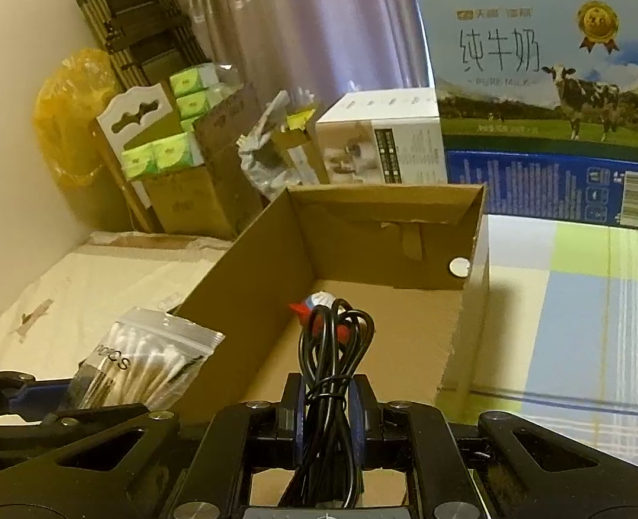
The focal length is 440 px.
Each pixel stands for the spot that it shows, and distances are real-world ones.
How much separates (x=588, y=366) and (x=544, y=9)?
1.192ft

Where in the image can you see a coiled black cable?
(334,343)

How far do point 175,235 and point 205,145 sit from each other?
34.2 cm

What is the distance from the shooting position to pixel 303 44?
160.2 centimetres

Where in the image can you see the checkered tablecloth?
(593, 296)

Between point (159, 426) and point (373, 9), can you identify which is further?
point (373, 9)

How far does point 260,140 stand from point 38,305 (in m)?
0.93

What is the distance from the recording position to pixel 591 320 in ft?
1.24

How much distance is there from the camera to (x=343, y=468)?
0.11 m

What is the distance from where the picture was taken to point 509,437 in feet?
0.25

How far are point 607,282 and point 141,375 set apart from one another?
0.45 metres

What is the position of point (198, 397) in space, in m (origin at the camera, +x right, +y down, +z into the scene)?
(-0.104, 0.117, 0.357)

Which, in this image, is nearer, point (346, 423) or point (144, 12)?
point (346, 423)

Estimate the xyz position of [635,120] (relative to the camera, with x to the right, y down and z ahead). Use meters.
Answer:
(0.353, -0.160, 0.388)

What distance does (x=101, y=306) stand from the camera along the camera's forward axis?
116.5cm

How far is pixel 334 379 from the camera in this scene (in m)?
0.12

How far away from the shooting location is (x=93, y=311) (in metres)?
1.16

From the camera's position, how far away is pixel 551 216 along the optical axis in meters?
0.51
